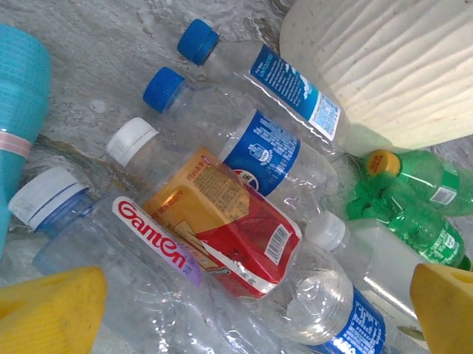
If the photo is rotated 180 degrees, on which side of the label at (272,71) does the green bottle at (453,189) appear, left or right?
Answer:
left
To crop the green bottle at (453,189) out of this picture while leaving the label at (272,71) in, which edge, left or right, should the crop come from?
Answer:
right
